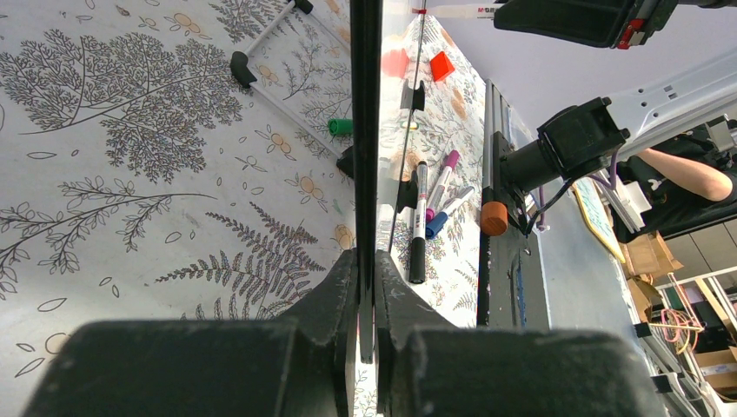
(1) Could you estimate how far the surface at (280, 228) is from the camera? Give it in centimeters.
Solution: Approximately 22.2 cm.
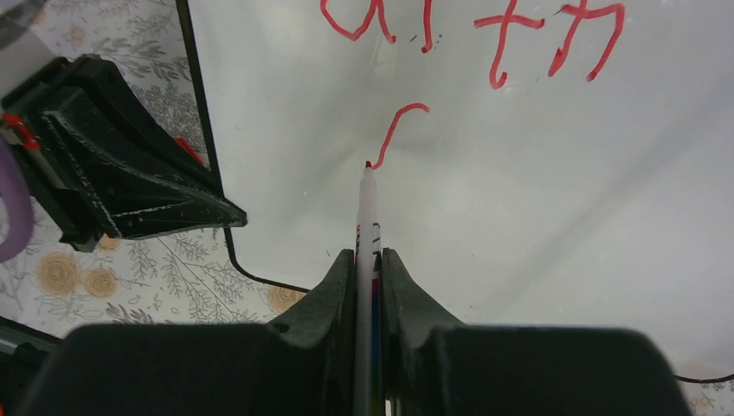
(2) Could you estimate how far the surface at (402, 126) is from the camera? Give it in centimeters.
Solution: Approximately 18.9 cm.
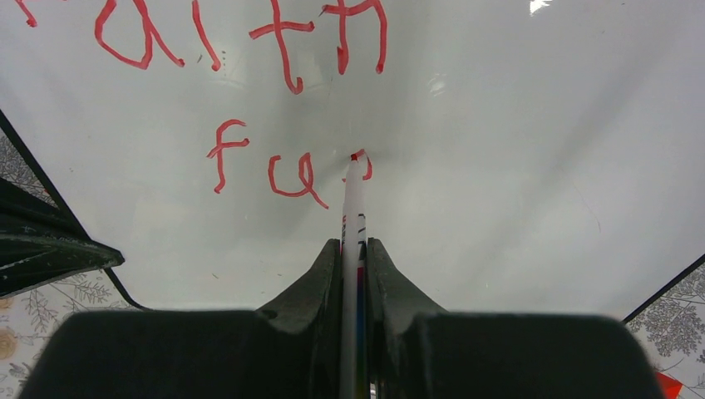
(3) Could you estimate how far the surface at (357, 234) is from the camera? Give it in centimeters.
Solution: Approximately 13.4 cm.
